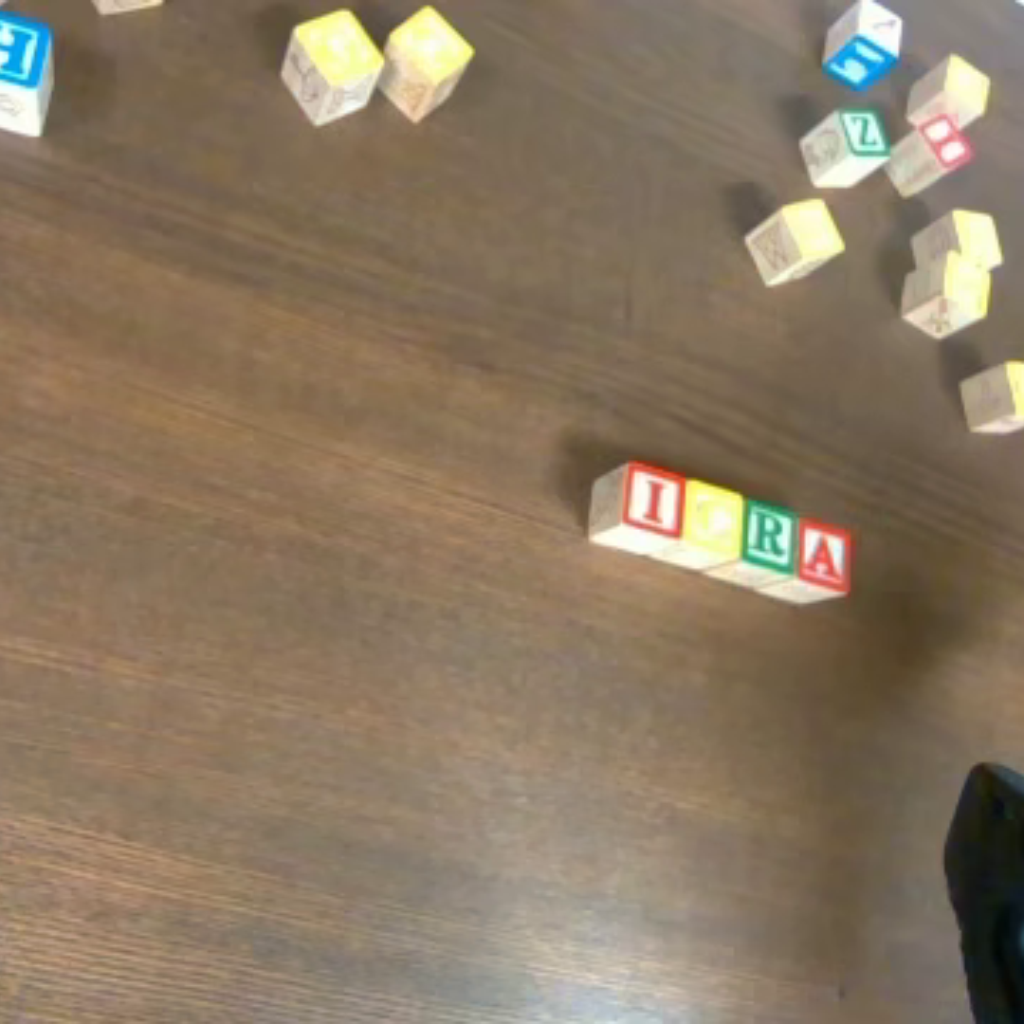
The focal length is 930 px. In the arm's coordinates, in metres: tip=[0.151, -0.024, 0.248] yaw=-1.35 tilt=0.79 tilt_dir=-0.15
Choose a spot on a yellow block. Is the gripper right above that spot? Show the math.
Yellow block: pixel (342, 55)
Going straight down, the gripper lands at: (185, 787)
Offset right in the image ≈ 0.038 m
Offset up in the image ≈ 0.303 m
Image right, in the arm's axes = (cos(yaw), sin(yaw)) = (cos(-1.35), sin(-1.35)) = (0.219, -0.976)
Image up, in the arm's axes = (-sin(yaw), cos(yaw)) = (0.976, 0.219)
Move = offset right × image right + offset up × image up = 0.038 × (0.219, -0.976) + 0.303 × (0.976, 0.219) = (0.304, 0.029) m
Target = tip + move = (0.151, -0.024) + (0.304, 0.029) = (0.455, 0.005) m
Distance to move = √(0.304² + 0.029²) = 0.305 m
Lined up (within 0.02 m)? 0.305 ≥ 0.02, so no
